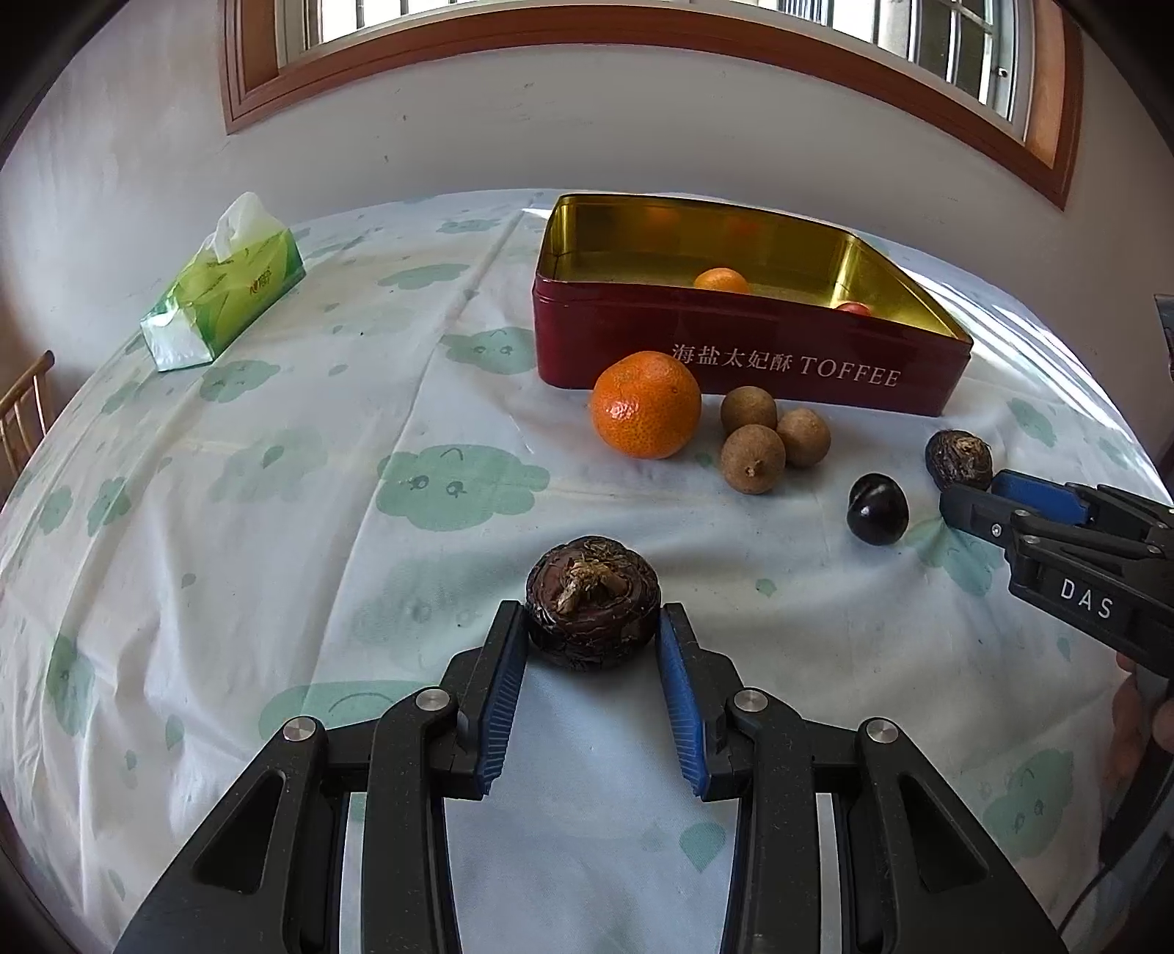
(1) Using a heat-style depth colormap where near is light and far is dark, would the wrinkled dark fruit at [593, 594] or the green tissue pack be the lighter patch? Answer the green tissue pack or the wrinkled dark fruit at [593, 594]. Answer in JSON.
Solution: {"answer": "the wrinkled dark fruit"}
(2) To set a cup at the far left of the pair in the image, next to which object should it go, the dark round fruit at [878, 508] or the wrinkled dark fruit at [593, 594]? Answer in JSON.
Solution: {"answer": "the wrinkled dark fruit"}
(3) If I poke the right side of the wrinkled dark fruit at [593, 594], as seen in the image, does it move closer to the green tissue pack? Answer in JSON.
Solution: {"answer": "yes"}
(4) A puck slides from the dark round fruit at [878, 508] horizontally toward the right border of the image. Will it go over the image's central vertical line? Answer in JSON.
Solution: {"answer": "no"}
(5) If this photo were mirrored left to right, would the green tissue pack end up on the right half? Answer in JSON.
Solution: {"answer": "yes"}
